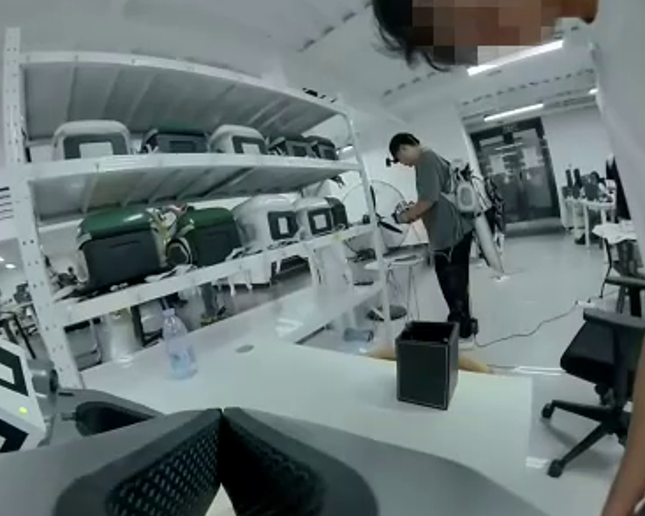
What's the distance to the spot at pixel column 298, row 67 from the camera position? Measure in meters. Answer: It's 2.295 m away.
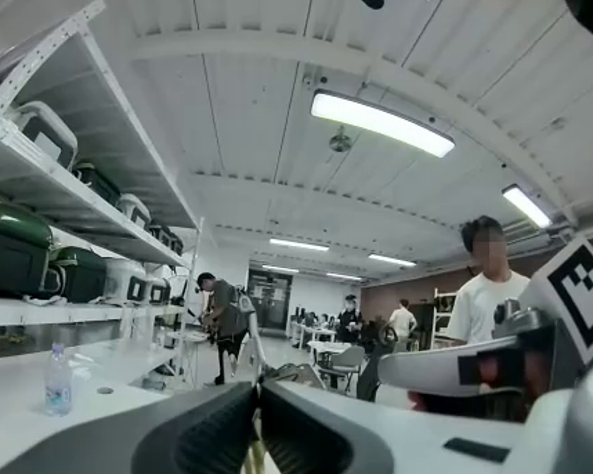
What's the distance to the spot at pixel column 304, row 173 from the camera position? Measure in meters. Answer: It's 2.687 m away.
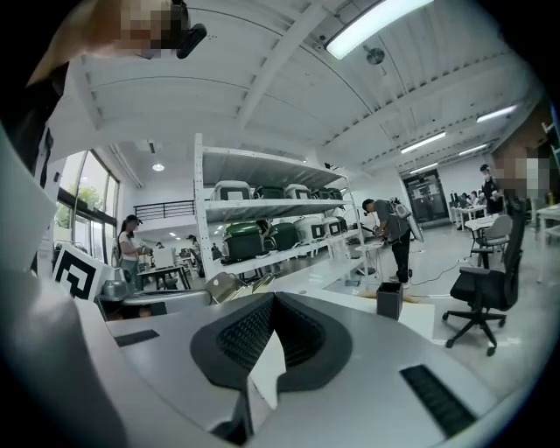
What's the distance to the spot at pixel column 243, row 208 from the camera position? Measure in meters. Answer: It's 0.952 m away.
